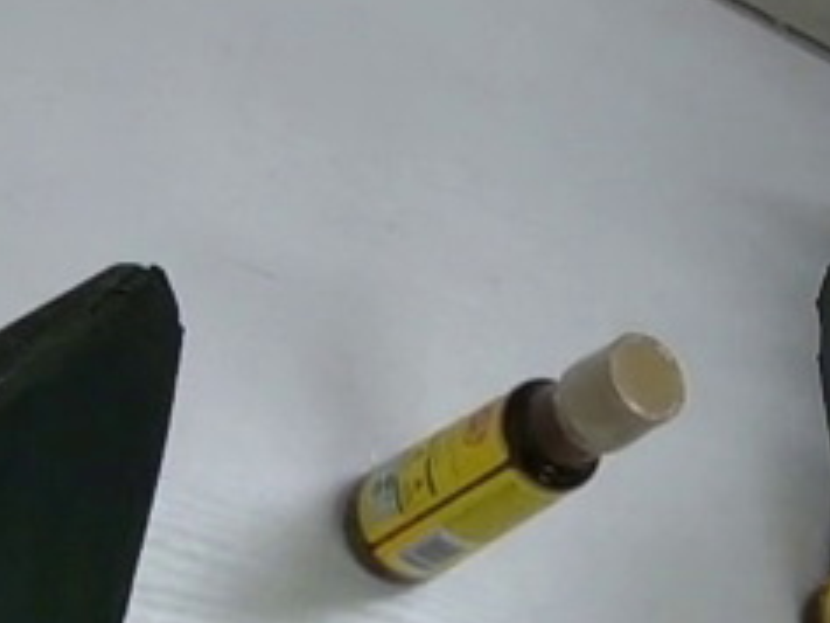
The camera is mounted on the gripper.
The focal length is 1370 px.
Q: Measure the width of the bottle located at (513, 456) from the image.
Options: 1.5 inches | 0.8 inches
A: 1.5 inches
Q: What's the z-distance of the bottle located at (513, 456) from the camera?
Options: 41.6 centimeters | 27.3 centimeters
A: 41.6 centimeters
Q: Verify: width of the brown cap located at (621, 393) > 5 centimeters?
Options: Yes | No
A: No
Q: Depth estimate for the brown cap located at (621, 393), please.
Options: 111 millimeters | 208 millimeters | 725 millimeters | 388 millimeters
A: 388 millimeters
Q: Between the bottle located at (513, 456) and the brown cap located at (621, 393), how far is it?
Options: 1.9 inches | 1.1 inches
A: 1.9 inches
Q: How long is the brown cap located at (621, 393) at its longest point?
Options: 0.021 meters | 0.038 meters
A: 0.038 meters
